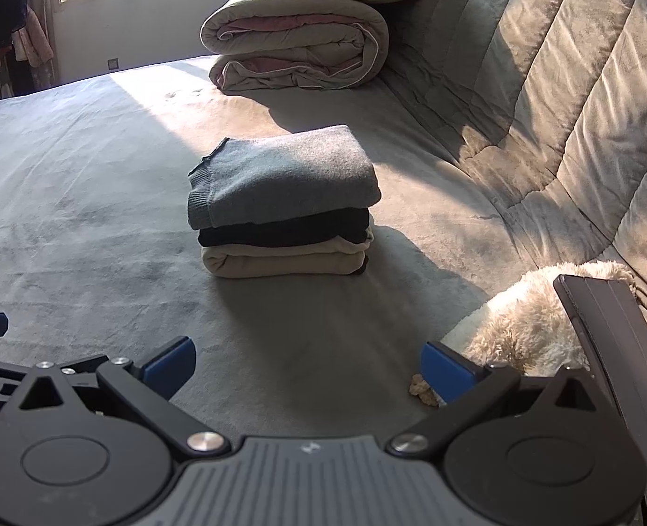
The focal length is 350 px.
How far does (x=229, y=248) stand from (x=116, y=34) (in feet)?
7.939

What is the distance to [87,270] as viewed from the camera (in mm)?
385

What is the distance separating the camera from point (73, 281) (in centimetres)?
37.0

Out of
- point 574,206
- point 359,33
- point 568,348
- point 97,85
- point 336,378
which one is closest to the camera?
point 568,348

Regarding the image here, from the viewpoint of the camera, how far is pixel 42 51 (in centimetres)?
144.8

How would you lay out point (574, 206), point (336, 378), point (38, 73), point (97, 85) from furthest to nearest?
1. point (38, 73)
2. point (97, 85)
3. point (574, 206)
4. point (336, 378)

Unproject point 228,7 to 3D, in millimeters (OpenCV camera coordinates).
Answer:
(-237, -658, 697)

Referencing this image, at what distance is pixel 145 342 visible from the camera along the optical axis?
1.062 ft

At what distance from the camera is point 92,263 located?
394 millimetres

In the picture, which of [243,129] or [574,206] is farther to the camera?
[243,129]

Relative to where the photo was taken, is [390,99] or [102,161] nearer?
[102,161]

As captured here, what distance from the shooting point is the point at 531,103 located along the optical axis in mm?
442

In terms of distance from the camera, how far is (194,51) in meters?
1.941

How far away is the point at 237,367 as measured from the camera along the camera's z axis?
0.315 metres

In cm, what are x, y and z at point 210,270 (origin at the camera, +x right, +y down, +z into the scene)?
(-13.0, 0.9, 38.7)

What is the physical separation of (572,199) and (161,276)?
553 mm

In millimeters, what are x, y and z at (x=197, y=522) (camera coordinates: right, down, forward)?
(-17, 37, 37)

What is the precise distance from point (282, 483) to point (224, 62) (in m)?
1.016

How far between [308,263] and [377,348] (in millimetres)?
120

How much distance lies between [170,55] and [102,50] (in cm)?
53.0

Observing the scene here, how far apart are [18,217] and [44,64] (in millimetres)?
2204

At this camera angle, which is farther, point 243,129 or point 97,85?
point 97,85

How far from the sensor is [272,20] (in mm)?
741
